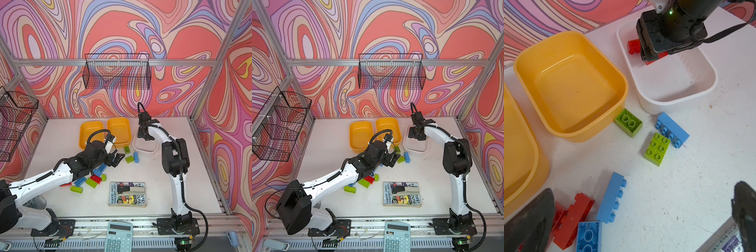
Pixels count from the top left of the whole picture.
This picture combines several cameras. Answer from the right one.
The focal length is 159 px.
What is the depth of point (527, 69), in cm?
36.3
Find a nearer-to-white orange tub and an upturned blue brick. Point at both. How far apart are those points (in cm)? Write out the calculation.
Nearer-to-white orange tub: pixel (575, 136), depth ≈ 25.7 cm
Upturned blue brick: pixel (588, 237), depth ≈ 22.8 cm
Offset across the image ≈ 13.4 cm
Depth offset = 25.7 − 22.8 = 2.9 cm
Distance = √(offset across the image² + depth offset²) = √(13.4² + 2.9²) = 13.7 cm
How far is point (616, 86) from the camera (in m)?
0.355
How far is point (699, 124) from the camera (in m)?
0.329
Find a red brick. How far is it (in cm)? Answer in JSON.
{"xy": [572, 218], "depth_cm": 22.9}
